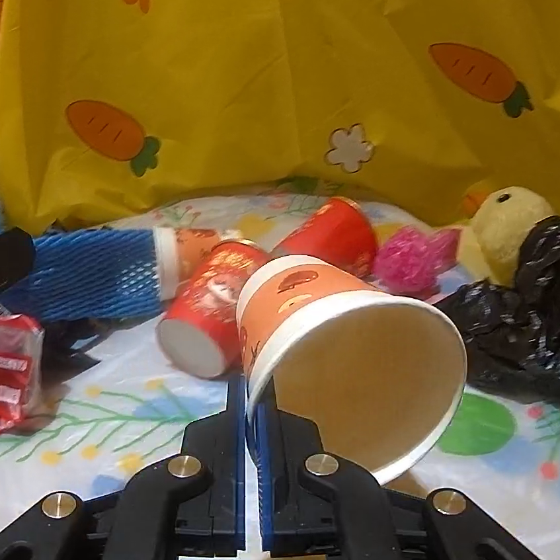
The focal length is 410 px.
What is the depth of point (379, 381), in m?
0.14
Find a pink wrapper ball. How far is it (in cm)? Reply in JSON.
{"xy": [410, 262], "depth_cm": 31.9}
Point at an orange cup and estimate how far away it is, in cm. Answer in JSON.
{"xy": [359, 360], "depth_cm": 13.5}
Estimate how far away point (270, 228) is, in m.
0.50
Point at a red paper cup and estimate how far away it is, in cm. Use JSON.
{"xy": [198, 336], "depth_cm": 25.0}
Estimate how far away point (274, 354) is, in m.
0.11
